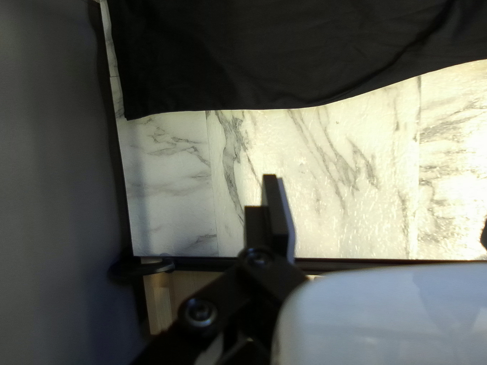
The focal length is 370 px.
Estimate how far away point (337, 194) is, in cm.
55.0
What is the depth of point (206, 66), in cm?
55.2
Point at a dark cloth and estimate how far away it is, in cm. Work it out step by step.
Pixel: (233, 53)
Edges: (118, 59), (478, 59)
Apparent size = 478 - 118 = 360 px
Physical size ≈ 51.2 cm
Distance from the camera = focal length * physical size / apparent size = 370 * 51.2 / 360 = 52.6 cm
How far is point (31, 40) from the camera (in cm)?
47.3
